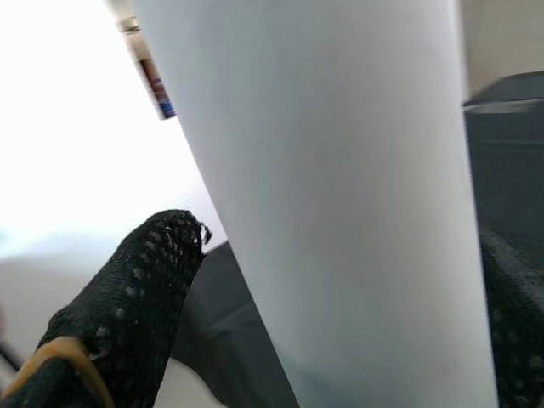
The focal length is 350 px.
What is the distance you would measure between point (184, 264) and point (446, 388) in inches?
2.32

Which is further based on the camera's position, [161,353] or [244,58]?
[161,353]

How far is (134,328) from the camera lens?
61 mm

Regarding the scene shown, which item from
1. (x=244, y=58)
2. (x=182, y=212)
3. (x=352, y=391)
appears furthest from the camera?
(x=182, y=212)

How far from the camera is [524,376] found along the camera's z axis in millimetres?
60

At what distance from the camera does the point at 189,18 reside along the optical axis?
4.0 cm

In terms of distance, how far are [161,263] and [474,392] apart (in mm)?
64

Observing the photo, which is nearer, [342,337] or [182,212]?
[342,337]

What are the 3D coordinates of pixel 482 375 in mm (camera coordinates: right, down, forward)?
(38, 31, 61)

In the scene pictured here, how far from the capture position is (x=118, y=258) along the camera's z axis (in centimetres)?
7.0

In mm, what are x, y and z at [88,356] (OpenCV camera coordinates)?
(-29, 25, 55)

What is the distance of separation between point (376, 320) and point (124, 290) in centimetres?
4.4

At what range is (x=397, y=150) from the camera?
4.5 cm

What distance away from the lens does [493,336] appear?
6.2 cm

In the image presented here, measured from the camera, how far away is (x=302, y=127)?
0.141ft

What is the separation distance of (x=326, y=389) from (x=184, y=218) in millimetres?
52

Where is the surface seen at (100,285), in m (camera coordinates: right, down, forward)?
(-0.032, 0.016, 0.064)

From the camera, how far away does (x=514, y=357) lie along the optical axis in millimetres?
60

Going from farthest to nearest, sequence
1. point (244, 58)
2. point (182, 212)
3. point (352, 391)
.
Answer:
point (182, 212) → point (352, 391) → point (244, 58)

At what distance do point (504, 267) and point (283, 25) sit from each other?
0.058 metres

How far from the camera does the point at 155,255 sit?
2.85 inches
